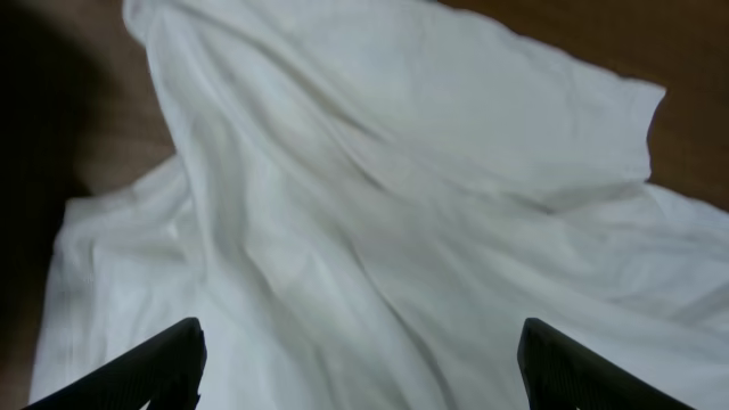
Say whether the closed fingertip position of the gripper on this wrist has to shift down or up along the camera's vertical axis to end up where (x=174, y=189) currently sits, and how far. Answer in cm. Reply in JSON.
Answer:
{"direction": "up", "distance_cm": 4.2}

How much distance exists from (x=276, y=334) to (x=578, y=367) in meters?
0.163

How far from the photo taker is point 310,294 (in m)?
0.208

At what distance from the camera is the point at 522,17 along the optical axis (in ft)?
0.872

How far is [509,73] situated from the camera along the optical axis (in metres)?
0.258

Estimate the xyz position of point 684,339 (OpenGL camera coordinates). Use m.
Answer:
(0.245, -0.103, -0.280)

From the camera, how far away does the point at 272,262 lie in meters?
0.204

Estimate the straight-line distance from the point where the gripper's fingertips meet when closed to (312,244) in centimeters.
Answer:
12.0

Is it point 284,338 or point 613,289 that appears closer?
point 284,338

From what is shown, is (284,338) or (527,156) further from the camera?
(527,156)

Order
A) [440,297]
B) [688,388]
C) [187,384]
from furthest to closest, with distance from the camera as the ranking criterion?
[688,388] → [440,297] → [187,384]

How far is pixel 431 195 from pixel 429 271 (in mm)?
47

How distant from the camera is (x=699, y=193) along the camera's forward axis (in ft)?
0.982

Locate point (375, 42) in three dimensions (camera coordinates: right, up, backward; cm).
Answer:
(0.6, 10.3, -23.2)

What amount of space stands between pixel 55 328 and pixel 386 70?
224 mm

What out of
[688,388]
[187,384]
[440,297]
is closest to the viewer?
[187,384]

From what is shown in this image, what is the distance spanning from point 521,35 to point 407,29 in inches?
3.50

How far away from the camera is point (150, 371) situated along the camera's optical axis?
0.237ft

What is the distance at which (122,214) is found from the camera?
0.610ft

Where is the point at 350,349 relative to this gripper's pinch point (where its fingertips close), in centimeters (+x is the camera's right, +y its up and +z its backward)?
(-0.7, -4.8, -11.6)

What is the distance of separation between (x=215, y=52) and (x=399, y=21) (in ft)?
0.379

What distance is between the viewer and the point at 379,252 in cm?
22.1

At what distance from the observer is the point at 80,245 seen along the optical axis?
0.589 feet

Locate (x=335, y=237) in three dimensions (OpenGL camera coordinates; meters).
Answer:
(-0.017, -0.018, -0.214)

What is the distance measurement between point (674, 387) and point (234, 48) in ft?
1.265

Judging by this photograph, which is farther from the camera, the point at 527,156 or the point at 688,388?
the point at 688,388

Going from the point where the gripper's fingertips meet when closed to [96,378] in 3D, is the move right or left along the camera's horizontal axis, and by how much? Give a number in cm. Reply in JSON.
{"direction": "left", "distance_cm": 4.5}
